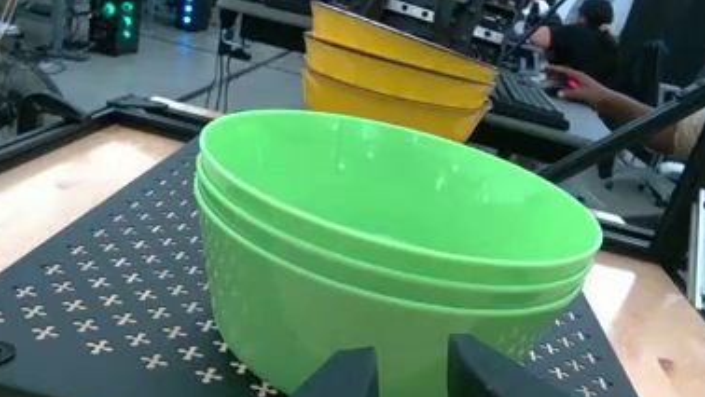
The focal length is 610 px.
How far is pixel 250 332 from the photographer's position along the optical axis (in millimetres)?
159

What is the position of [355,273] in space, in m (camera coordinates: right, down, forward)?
(0.001, 0.017, 0.136)

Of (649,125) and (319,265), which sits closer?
(319,265)

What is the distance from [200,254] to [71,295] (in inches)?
2.22

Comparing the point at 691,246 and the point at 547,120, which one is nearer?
the point at 691,246

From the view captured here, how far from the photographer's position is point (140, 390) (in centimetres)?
16.0

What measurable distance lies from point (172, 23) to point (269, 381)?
5.409 metres

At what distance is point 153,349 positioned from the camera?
17.8 centimetres

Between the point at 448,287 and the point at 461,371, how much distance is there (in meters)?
0.047

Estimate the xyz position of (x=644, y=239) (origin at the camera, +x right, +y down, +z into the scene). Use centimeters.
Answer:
(38.5, 5.5, 79.4)

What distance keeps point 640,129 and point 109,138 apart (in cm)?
65.1

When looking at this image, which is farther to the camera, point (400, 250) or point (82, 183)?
point (82, 183)

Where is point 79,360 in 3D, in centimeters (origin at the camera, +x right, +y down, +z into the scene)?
(-7.7, 4.6, 16.6)

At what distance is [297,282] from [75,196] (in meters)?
0.517

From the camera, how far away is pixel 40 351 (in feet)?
0.546

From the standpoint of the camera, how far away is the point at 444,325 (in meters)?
0.142

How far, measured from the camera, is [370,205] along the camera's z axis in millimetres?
235

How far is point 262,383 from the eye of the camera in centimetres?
17.4

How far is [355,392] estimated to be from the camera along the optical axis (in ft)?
0.260

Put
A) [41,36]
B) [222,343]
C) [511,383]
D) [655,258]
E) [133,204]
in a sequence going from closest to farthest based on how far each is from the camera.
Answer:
[511,383] → [222,343] → [133,204] → [655,258] → [41,36]

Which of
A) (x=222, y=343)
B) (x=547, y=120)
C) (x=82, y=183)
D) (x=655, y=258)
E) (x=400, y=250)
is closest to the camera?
(x=400, y=250)

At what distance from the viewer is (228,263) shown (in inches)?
6.08

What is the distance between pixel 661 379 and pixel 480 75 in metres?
0.336
